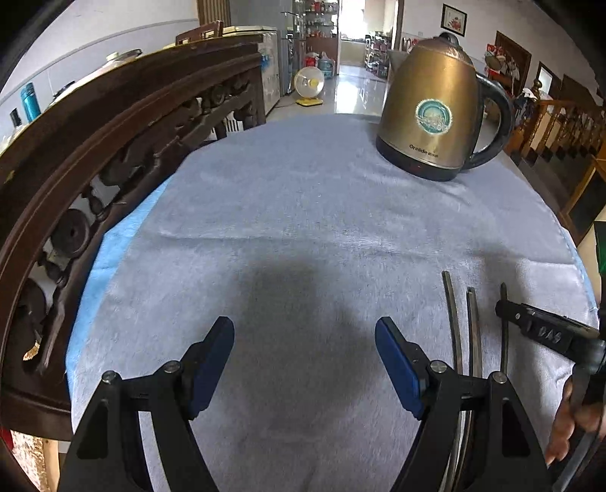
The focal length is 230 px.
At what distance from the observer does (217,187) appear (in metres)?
0.282

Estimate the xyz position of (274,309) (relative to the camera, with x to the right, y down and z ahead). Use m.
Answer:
(-0.024, 0.042, 0.192)

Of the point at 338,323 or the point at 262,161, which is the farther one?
the point at 262,161

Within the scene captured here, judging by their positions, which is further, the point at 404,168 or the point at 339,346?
the point at 404,168

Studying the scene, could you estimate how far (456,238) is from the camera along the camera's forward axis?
0.237 metres

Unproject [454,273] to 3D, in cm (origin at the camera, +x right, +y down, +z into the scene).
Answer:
(16.2, 1.4, 21.0)

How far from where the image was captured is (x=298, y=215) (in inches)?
9.92

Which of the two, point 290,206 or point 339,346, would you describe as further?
point 290,206

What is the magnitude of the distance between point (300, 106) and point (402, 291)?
237.0 cm

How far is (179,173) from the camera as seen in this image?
30.5 centimetres

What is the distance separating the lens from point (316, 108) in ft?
6.322

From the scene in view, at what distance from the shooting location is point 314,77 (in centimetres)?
175.7

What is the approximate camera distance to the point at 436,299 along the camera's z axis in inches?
7.66

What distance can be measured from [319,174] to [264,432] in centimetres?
29.4

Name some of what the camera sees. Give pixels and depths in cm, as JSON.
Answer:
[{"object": "cloth-covered table", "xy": [303, 189], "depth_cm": 27.7}, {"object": "bronze electric kettle", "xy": [435, 110], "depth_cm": 22.1}]

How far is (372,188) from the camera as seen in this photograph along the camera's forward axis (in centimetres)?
28.0

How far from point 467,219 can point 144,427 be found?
17.03 inches
